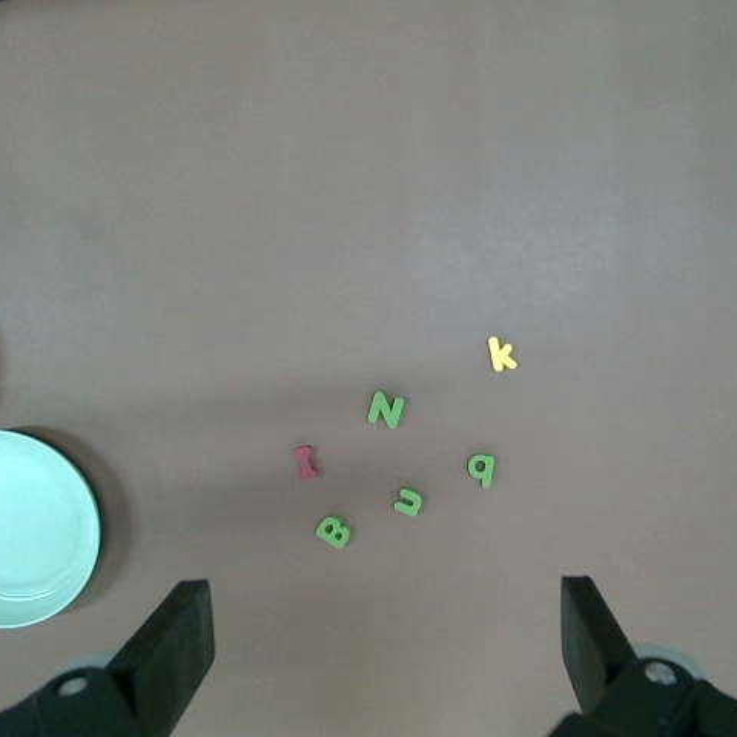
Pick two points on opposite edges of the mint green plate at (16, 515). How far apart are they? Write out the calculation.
True size ≈ 19.4 cm
Opposite edges: (16, 433), (16, 627)
Apparent size = 627 - 433 = 194 px
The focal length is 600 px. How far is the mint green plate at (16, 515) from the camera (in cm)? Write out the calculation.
Distance from the camera = focal length * true size / apparent size = 600 * 19.4 / 194 = 60.0 cm
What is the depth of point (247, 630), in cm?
60.9
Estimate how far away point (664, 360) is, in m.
0.578
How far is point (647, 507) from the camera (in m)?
0.592
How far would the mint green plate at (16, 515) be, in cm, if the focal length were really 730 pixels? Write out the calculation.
Distance from the camera = focal length * true size / apparent size = 730 * 19.4 / 194 = 73.0 cm
